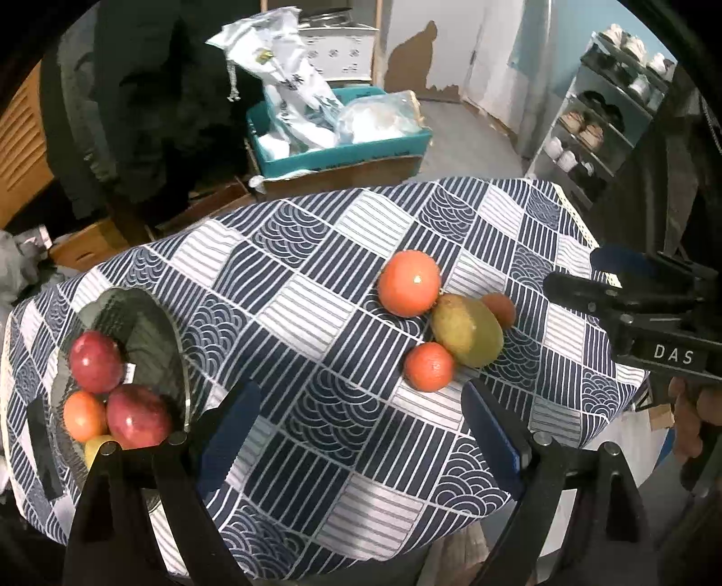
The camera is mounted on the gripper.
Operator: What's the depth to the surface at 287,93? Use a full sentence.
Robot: The z-distance from the camera to the surface at 287,93 is 38.4 centimeters.
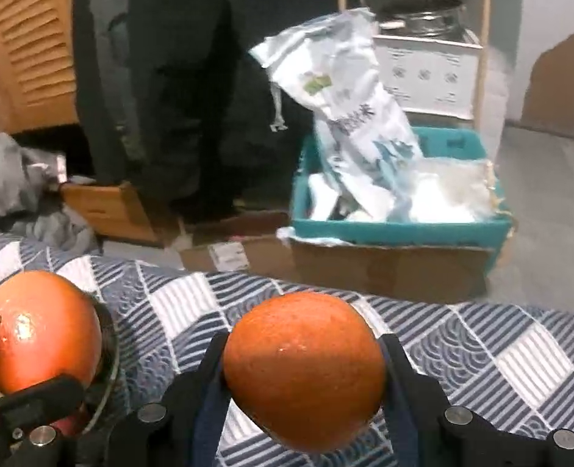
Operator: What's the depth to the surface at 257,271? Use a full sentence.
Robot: The z-distance from the camera to the surface at 257,271 is 84.8 centimeters.
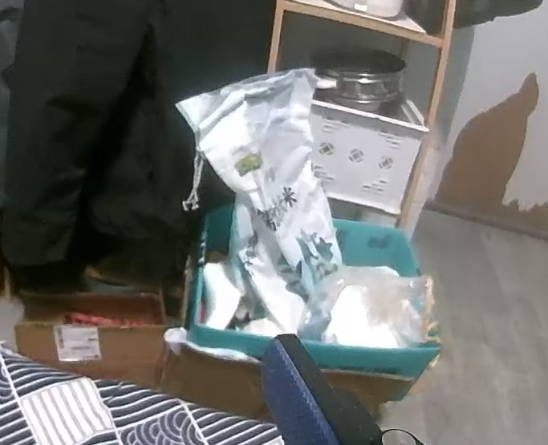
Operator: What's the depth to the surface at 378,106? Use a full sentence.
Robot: The z-distance from the camera to the surface at 378,106 is 90.1 centimeters.
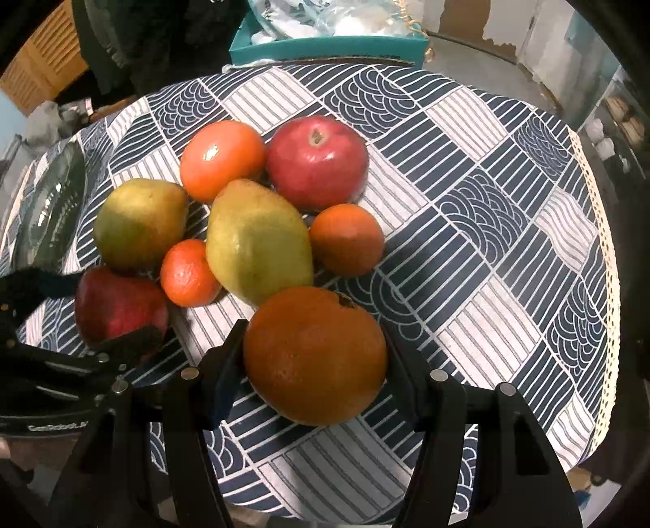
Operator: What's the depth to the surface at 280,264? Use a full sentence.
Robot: The z-distance from the camera to the surface at 280,264 is 12.4 centimeters.
